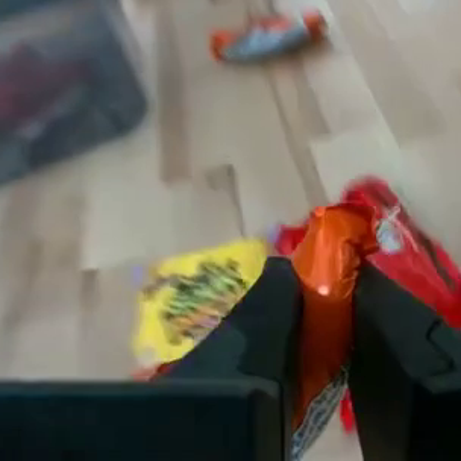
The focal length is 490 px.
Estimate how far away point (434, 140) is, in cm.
25.3
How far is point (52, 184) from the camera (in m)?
0.30
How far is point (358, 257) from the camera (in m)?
0.10
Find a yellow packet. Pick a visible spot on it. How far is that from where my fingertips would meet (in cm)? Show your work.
Where the fingertips would meet: at (316, 278), depth ≈ 11.0 cm
Yellow packet: at (200, 279), depth ≈ 22.0 cm
Forward = object depth − fingertip depth = 22.0 − 11.0 = 11.0 cm
Right of the fingertips ≈ -4.2 cm
Down from the fingertips ≈ 2.0 cm
Distance = √(forward² + right² + down²) = √(11.0² + (-4.2)² + 2.0²) = 11.9 cm
